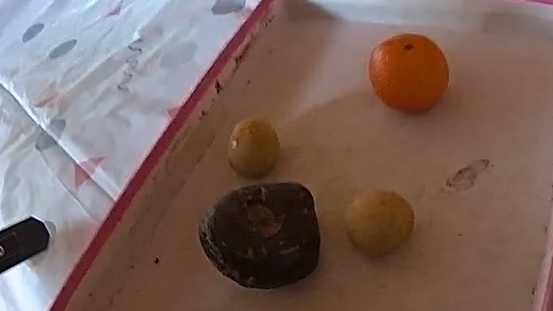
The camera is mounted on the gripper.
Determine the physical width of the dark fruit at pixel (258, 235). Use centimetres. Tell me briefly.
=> That'd be about 4.9 cm.
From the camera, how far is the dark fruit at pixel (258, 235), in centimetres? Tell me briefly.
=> Roughly 19.9 cm.
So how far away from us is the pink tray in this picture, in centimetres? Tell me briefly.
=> Its depth is about 20.5 cm.
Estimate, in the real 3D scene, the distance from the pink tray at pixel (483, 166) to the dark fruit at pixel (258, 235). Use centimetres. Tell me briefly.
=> 10.7 cm
